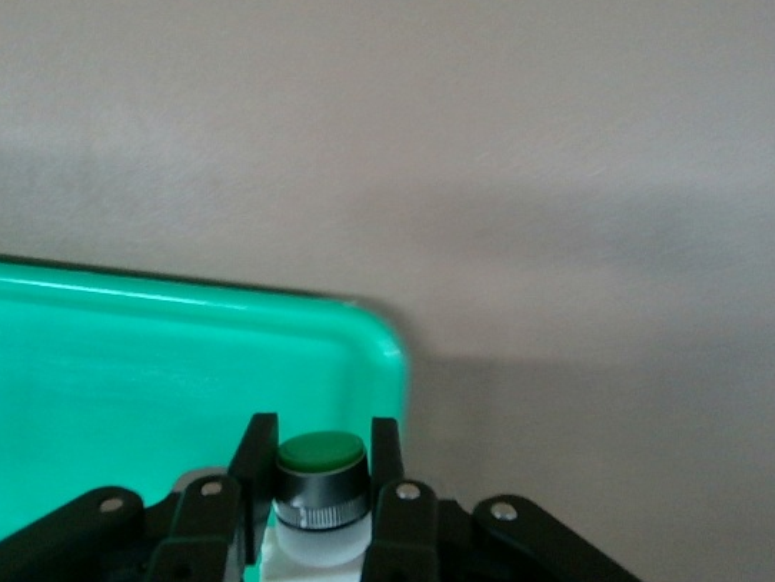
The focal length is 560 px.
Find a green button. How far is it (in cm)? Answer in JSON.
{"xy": [318, 475], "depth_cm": 13.1}
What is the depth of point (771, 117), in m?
0.224
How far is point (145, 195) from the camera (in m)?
0.237
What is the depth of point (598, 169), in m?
0.229
